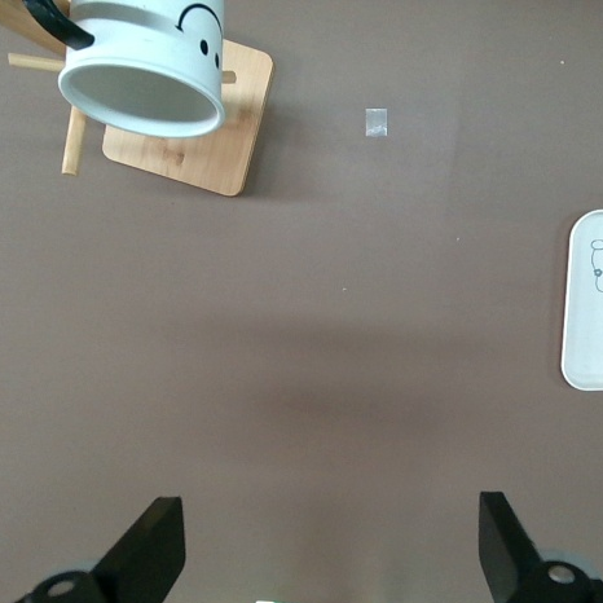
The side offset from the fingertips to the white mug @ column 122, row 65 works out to 4.9 in to the left.
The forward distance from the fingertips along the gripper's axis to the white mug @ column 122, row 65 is 4.9 in.
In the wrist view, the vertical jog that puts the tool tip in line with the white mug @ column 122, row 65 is 7.5 in up.
